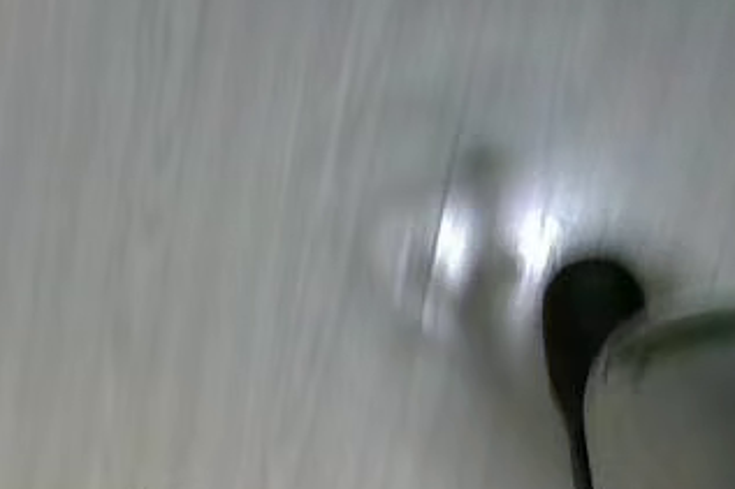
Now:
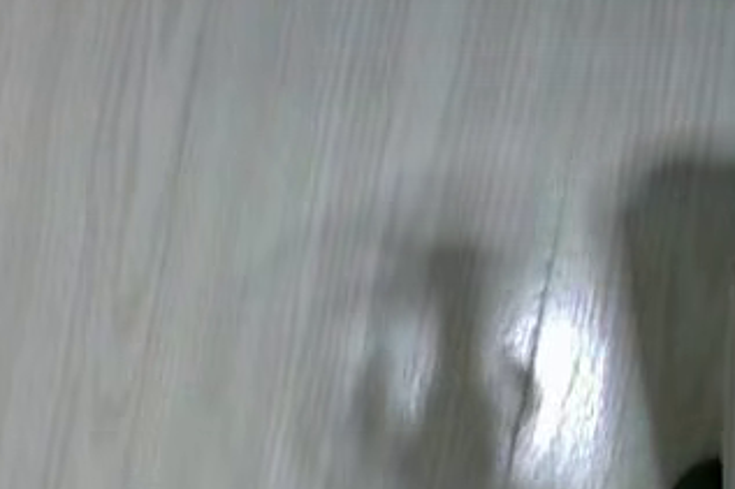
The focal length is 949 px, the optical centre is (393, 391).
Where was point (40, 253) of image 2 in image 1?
[101, 109]
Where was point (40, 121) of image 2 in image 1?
[97, 8]
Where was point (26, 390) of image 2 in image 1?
[95, 210]
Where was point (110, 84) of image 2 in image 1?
out of view
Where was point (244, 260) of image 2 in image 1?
[248, 116]
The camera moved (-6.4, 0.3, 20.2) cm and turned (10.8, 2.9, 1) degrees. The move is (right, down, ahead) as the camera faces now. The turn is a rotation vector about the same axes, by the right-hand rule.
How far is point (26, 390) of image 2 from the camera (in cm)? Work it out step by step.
In image 1: (95, 210)
Lens distortion: small
Without the rotation = (95, 210) rotated by (-10.8, -2.9, -1) degrees = (45, 395)
Shift in x = 45 - 26 = 19 px
Pixels from centre = 45 - 393 = -348 px
Depth = (focal length × move right - pixels from centre × move ahead) / shift = (949 × (-6.4) - (-348) × 20.2) / 19 = (-6073.6 - (-7029.6)) / 19 = 956 / 19 = 50.3 cm
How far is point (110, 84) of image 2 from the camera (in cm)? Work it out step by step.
In image 1: out of view, so can't triangulate
Depth ≈ 49.6 cm
